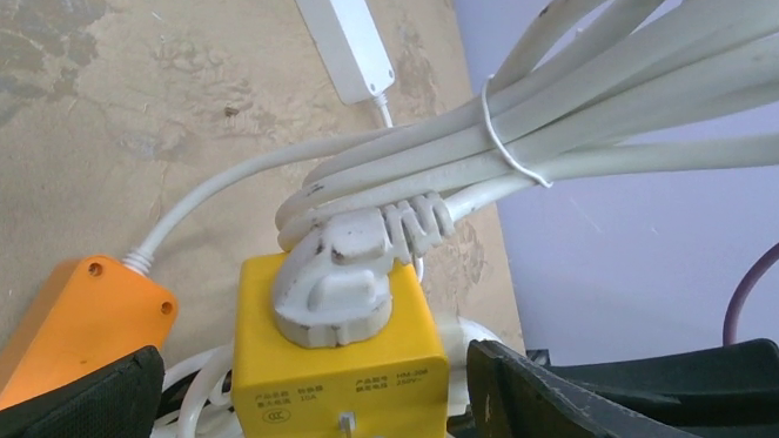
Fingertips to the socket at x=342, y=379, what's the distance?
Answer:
0.018 m
